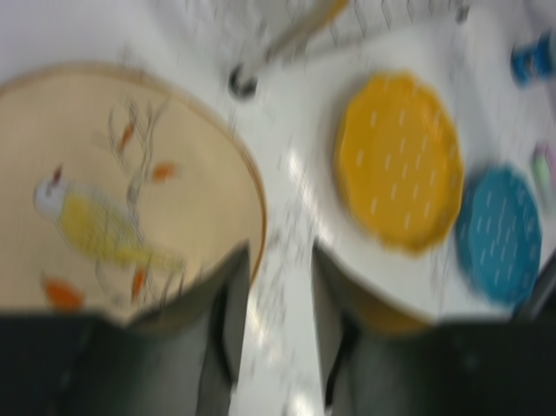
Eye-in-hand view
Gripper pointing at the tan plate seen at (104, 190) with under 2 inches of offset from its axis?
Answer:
No.
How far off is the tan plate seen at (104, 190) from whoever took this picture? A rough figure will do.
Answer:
~9 inches.
